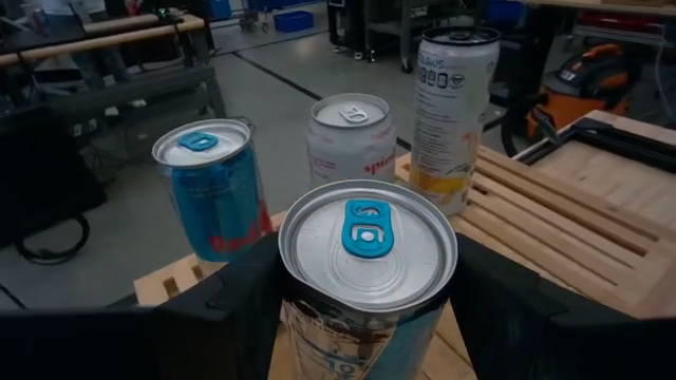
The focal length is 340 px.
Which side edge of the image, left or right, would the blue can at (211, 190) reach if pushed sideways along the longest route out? right
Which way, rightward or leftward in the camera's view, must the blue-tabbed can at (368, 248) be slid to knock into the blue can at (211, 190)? leftward
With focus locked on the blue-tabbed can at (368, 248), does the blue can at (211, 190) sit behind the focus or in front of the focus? behind the focus
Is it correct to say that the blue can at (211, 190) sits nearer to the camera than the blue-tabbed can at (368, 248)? no
